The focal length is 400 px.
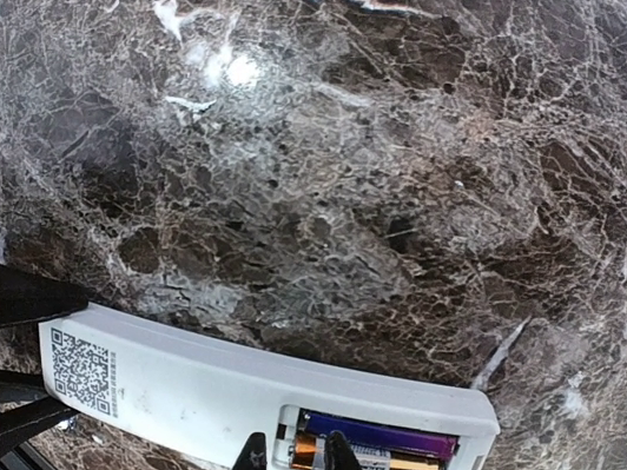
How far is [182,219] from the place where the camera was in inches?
4.89

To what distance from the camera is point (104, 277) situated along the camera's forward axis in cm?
13.1

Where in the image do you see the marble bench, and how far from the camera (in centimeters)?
[340,137], 11.5 centimeters

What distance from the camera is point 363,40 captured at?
11.1cm

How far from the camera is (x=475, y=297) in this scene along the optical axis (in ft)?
0.370

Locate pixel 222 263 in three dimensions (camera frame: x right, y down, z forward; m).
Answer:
(-0.028, 0.009, 0.123)

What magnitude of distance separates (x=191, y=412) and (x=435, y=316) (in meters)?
0.077

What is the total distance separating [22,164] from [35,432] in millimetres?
105

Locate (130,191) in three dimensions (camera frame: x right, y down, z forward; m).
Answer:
(-0.062, -0.015, 0.126)

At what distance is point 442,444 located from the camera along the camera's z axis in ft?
0.320

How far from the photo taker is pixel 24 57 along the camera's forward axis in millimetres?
130

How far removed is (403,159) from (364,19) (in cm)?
4.5

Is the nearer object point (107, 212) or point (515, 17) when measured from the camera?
point (515, 17)

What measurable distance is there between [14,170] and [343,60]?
0.449 feet

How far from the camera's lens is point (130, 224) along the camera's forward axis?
0.127 m

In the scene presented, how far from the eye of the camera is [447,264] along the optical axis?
0.113 meters

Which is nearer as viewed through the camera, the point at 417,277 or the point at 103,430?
the point at 417,277
